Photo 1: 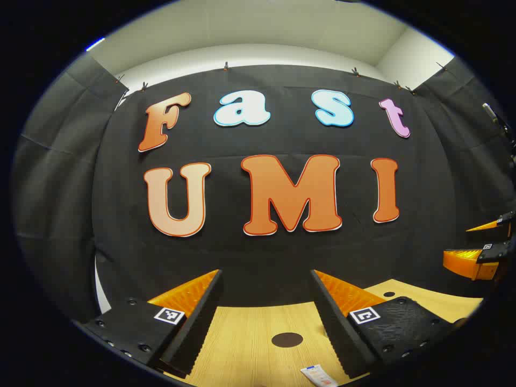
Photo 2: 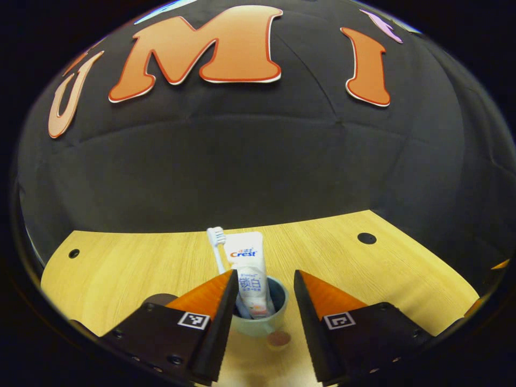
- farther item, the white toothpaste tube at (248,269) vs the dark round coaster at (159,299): The dark round coaster.
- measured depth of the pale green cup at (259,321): 13.3 cm.
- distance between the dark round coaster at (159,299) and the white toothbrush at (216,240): 23.4 cm.
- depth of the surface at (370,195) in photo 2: 52.0 cm.
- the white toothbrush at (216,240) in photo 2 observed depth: 18.2 cm.
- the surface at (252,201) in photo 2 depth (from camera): 44.7 cm.
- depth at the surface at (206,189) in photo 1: 63.8 cm.
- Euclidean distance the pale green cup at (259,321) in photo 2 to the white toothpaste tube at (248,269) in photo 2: 7.2 cm.
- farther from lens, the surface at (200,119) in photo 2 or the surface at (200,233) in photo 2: The surface at (200,233) in photo 2.
